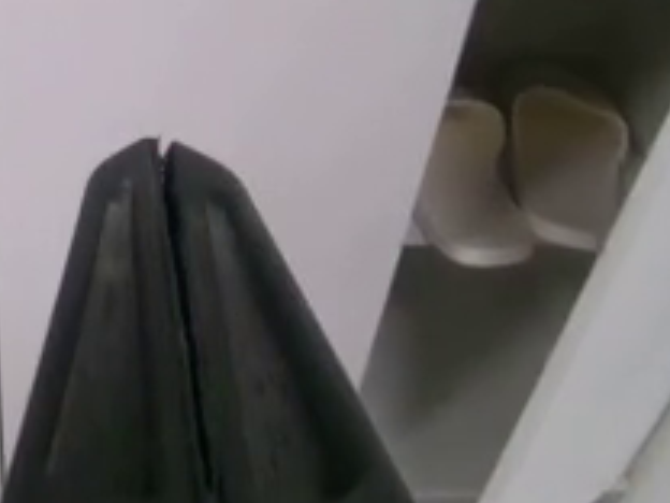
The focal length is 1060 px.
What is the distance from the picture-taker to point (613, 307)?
0.57m

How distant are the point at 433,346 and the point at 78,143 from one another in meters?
0.50

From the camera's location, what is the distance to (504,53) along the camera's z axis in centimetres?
91.1

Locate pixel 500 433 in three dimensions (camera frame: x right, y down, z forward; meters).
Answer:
(0.126, 0.147, 0.933)

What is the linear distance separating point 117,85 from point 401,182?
0.570ft

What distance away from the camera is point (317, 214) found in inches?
24.61

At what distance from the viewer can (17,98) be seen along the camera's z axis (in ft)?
1.70

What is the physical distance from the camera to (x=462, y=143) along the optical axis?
822mm

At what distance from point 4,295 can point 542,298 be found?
55.3cm

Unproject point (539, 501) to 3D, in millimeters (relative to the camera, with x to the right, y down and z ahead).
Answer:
(120, 155, 721)

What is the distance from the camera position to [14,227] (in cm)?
57.9

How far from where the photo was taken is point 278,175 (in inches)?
23.42

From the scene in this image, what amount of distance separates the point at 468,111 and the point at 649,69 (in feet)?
0.48

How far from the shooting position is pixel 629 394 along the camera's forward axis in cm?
71.6

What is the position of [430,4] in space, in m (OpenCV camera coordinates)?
(0.042, -0.118, 0.537)

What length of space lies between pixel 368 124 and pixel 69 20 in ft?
0.56

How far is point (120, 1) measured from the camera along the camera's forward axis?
49.4cm
